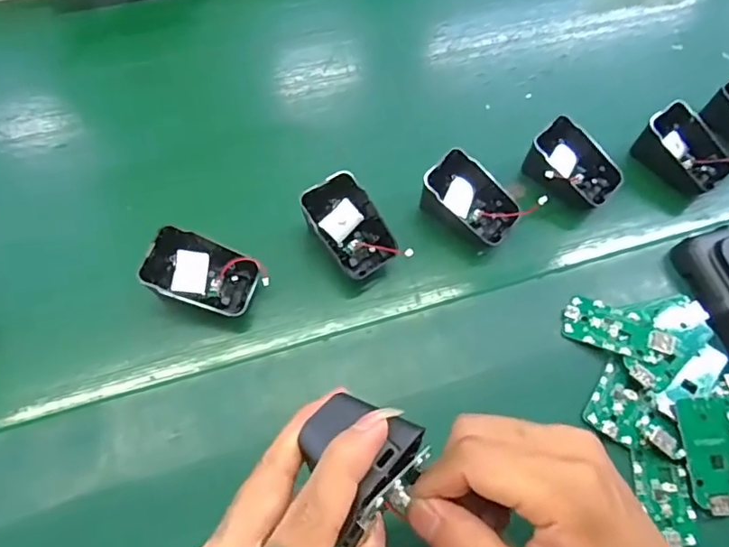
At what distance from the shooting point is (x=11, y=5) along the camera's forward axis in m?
0.50

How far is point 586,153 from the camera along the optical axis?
1.381ft

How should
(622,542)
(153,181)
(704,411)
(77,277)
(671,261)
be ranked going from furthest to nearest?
1. (153,181)
2. (77,277)
3. (671,261)
4. (704,411)
5. (622,542)

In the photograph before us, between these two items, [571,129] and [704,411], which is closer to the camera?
[704,411]

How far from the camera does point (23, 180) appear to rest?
46.0cm

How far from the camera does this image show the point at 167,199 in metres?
0.53

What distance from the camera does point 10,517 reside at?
1.042 feet

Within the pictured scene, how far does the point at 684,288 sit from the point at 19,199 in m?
0.52

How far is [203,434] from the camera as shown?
33.2cm

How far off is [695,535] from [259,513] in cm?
25.9

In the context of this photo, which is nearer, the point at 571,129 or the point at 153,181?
the point at 571,129

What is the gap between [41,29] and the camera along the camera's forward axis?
0.50 m

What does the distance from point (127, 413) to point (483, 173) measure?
280 millimetres

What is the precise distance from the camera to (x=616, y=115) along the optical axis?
46.7 centimetres

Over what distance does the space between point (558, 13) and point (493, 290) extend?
317 millimetres

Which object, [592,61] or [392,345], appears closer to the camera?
[392,345]

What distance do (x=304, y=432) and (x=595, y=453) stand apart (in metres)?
0.12

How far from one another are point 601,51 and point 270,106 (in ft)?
1.08

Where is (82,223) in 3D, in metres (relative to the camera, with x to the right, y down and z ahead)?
(-0.249, -0.045, 0.481)

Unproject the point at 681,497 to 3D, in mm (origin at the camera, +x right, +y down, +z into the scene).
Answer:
(182, 127, 340)

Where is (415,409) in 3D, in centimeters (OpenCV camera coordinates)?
(3.1, 8.3, 35.7)

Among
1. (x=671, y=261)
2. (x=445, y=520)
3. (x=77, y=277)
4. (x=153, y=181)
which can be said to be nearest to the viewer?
(x=445, y=520)

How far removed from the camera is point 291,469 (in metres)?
0.23
